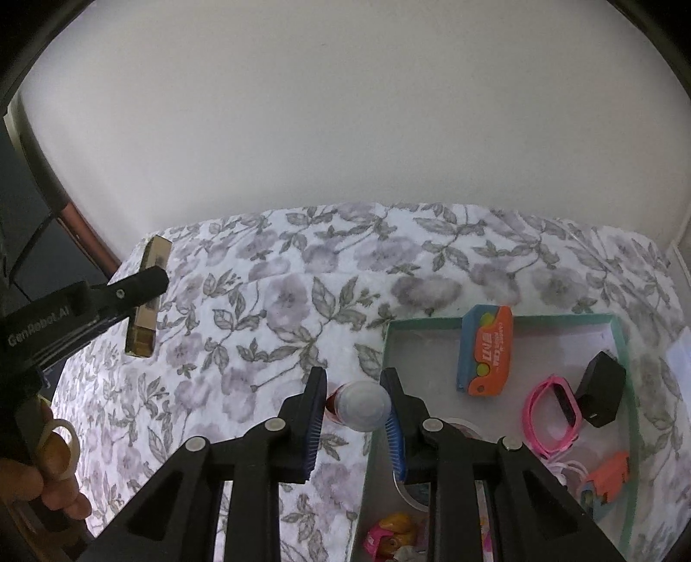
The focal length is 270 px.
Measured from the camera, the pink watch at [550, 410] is 6.3 in away.
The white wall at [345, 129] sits 12.5 in from the camera.
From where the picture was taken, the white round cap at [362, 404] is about 3.6 in away.
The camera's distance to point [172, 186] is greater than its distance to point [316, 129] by 6.6 in.
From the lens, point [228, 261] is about 15.5 in away.
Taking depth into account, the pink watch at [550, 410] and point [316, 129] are 17.3 in apart.
